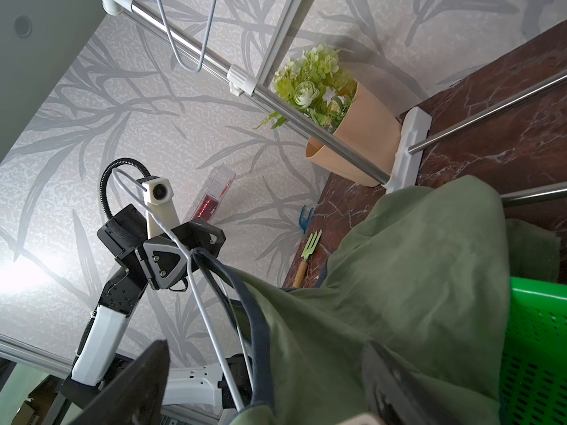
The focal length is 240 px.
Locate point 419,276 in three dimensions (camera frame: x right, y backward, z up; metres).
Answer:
(0.140, -0.262, -0.062)

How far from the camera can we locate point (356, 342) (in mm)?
216

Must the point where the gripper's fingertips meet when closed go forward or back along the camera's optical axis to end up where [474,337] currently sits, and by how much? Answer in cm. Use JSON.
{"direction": "forward", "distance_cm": 11.6}

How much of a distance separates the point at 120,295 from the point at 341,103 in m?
0.568

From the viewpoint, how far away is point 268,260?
2.958 ft

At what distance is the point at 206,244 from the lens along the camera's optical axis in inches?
13.15

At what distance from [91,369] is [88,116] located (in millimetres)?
694

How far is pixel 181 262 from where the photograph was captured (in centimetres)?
28.0

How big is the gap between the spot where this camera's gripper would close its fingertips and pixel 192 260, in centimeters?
21.4

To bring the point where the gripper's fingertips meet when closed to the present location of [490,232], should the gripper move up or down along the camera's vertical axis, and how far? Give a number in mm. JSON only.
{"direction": "up", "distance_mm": 33}

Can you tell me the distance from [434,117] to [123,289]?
70.2 cm

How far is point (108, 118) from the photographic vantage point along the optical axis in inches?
29.04

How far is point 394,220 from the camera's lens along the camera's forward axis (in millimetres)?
403

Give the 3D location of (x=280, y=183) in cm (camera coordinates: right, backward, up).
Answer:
(-1.5, -93.9, 10.3)

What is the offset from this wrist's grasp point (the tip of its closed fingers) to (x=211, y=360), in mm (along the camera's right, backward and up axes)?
(-245, -711, -428)

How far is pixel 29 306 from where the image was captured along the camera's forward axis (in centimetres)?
63.3

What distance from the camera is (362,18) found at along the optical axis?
21.52 inches

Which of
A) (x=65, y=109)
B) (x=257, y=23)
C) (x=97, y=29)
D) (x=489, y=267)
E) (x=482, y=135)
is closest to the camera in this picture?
(x=489, y=267)

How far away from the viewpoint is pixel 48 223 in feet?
2.171

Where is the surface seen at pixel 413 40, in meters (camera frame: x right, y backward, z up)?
(0.277, -0.546, 0.346)

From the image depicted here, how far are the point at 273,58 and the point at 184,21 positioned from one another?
1.055 feet

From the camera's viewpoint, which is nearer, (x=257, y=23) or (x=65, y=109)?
(x=257, y=23)

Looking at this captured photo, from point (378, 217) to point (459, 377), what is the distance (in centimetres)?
23.6

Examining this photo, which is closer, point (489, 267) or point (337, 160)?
point (489, 267)

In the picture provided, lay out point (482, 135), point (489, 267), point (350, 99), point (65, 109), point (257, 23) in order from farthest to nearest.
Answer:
point (65, 109), point (257, 23), point (350, 99), point (482, 135), point (489, 267)

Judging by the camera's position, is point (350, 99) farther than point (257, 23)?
No

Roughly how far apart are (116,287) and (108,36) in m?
0.827
